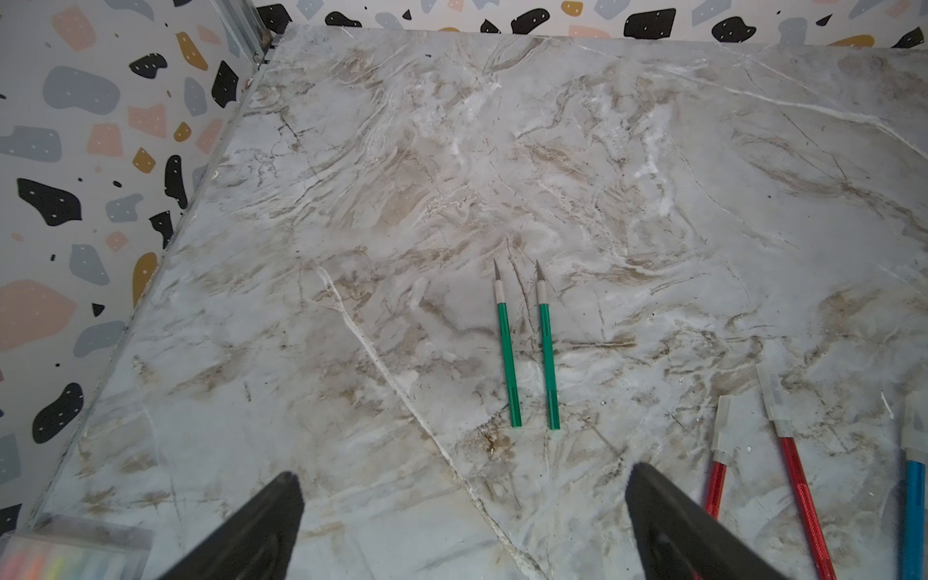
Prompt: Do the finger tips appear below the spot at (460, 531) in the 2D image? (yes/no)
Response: no

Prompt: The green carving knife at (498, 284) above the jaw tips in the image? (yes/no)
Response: yes

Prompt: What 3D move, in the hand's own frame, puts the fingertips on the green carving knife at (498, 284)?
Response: right: 3.4 centimeters, down: 3.0 centimeters, forward: 19.9 centimeters

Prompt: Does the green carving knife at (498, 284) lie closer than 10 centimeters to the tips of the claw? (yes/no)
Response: no

